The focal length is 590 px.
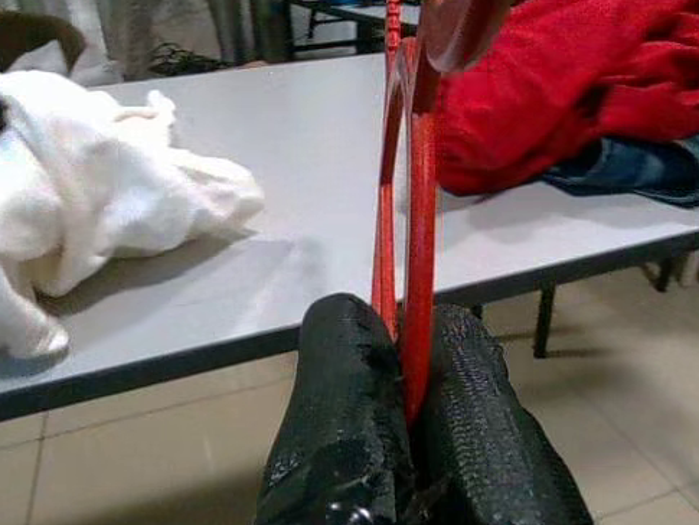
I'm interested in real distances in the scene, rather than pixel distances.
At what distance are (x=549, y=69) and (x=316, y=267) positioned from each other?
0.690ft

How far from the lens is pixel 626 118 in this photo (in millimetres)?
383

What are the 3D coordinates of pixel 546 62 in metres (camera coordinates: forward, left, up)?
(0.394, -0.134, 0.135)

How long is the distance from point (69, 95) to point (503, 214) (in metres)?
0.267

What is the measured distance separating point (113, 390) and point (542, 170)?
0.322m

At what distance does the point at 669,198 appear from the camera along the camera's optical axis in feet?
1.267

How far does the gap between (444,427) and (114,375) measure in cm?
23.5

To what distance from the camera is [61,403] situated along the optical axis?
261 millimetres

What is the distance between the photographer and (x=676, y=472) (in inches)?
40.67

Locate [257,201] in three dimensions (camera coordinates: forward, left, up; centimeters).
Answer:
(35.4, 5.6, 3.7)

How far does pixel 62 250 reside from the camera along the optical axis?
27.2cm

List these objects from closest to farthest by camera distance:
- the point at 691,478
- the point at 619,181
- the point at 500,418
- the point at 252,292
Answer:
1. the point at 500,418
2. the point at 252,292
3. the point at 619,181
4. the point at 691,478

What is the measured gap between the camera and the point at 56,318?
0.301 m

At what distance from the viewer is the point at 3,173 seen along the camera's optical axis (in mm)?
236

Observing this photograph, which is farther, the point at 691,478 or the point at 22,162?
the point at 691,478

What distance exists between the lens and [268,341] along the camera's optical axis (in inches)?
11.27

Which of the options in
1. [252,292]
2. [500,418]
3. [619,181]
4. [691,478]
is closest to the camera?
[500,418]

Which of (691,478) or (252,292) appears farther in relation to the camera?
(691,478)

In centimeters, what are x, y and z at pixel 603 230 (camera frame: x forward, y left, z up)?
(36.4, -16.0, 2.0)

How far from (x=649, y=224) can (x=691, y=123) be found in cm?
7.6

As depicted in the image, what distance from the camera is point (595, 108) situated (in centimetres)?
39.6

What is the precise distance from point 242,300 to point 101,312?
7.4cm

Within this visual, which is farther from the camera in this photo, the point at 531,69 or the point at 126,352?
the point at 531,69
